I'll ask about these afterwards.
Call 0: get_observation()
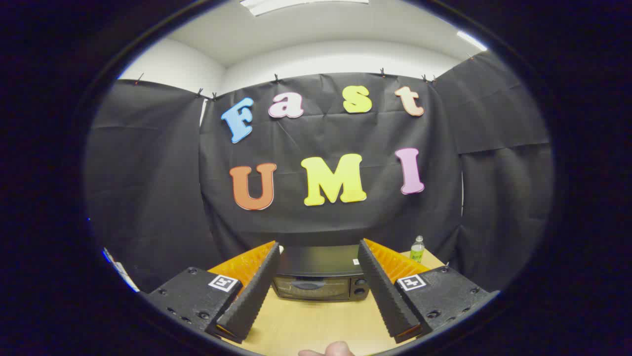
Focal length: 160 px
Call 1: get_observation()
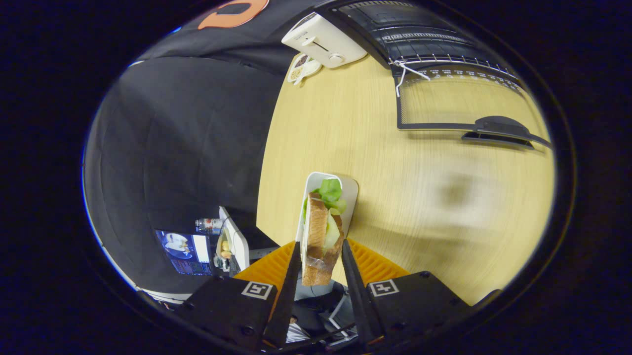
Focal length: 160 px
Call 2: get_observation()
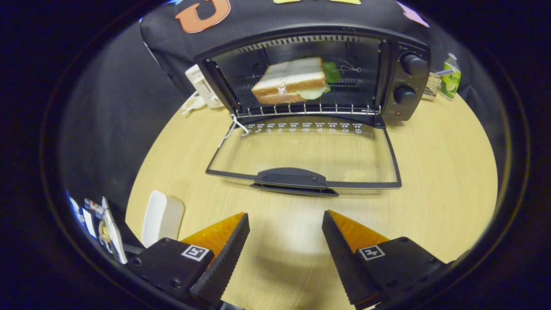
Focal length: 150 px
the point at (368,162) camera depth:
0.20 m
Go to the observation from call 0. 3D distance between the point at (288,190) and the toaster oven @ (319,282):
0.61 m
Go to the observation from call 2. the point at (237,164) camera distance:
0.26 m
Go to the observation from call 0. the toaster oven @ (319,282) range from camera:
0.39 m
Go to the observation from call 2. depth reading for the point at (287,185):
0.17 m
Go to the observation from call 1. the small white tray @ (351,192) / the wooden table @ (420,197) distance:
0.10 m
